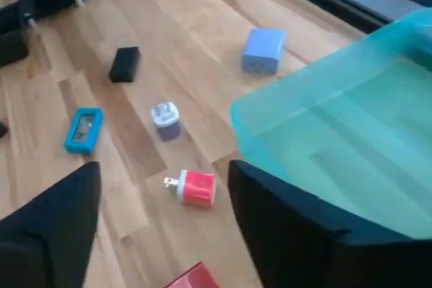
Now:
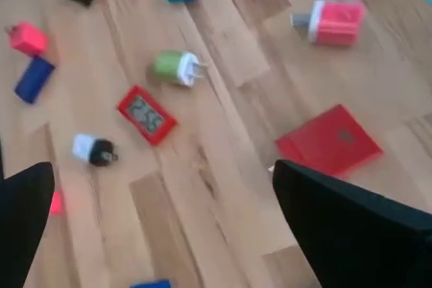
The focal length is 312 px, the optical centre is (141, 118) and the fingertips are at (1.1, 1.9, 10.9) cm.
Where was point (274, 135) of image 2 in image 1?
out of view
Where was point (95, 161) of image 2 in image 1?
out of view
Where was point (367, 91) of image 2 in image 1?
[223, 249]
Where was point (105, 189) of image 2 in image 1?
out of view
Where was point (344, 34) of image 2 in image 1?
[202, 198]
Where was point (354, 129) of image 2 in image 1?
[211, 284]
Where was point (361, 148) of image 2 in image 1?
out of view
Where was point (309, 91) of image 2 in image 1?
[180, 247]
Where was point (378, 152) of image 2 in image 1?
out of view
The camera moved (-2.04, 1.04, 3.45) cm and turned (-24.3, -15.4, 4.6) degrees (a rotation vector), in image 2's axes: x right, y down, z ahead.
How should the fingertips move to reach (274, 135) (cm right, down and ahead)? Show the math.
In image 1: out of view, so can't triangulate
Depth by eye ≈ 27.4 cm
Right of the camera = (x - centre x) * depth / focal length = (274 - 141) * 27.4 / 312 = 11.7 cm
Down from the camera = (y - centre y) * depth / focal length = (135 - 118) * 27.4 / 312 = 1.5 cm
From the fingertips = (right, down, depth) - fingertips = (11.7, 1.5, 27.4) - (1.1, 1.9, 10.9) = (10.6, -0.4, 16.5) cm
Between the fingers? no
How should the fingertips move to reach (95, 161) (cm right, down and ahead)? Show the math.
In image 1: out of view, so can't triangulate
Depth by eye ≈ 33.4 cm
Right of the camera = (x - centre x) * depth / focal length = (95 - 141) * 33.4 / 312 = -4.9 cm
Down from the camera = (y - centre y) * depth / focal length = (161 - 118) * 33.4 / 312 = 4.6 cm
From the fingertips = (right, down, depth) - fingertips = (-4.9, 4.6, 33.4) - (1.1, 1.9, 10.9) = (-6.0, 2.7, 22.5) cm
Between the fingers? no
